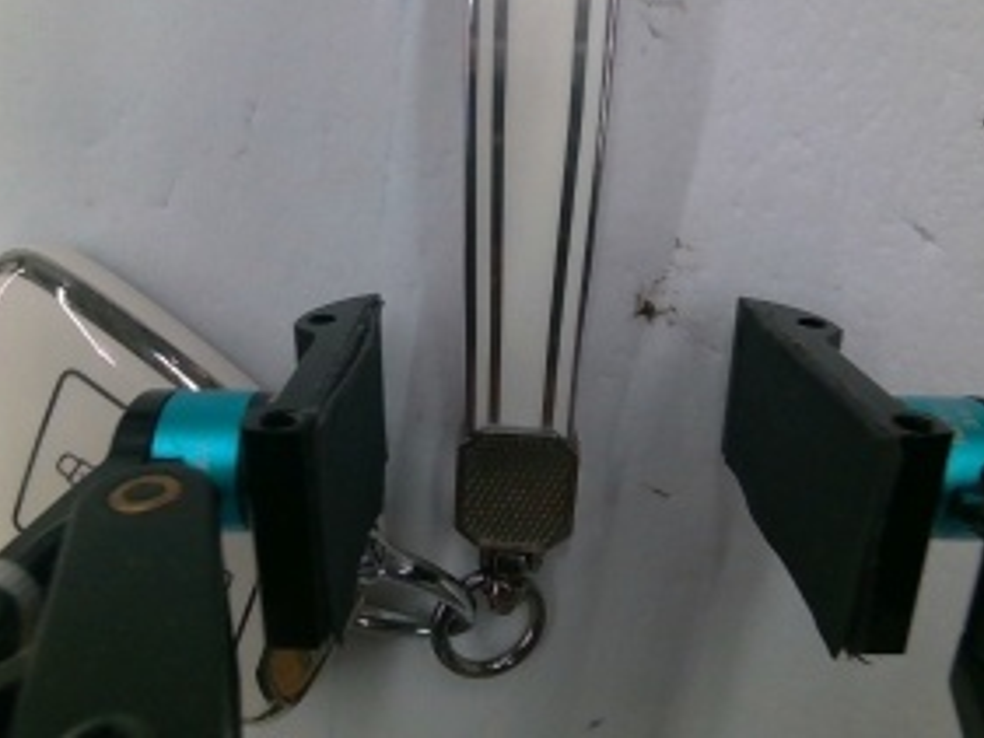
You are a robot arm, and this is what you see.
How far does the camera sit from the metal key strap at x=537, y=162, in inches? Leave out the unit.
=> 4.0
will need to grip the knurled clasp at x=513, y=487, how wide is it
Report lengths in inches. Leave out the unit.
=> 0.6
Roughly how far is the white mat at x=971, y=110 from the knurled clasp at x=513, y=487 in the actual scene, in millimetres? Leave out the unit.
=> 79
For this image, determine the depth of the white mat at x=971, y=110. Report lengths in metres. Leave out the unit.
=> 0.100
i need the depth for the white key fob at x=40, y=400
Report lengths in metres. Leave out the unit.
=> 0.093
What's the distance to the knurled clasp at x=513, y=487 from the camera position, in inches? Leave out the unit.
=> 3.9
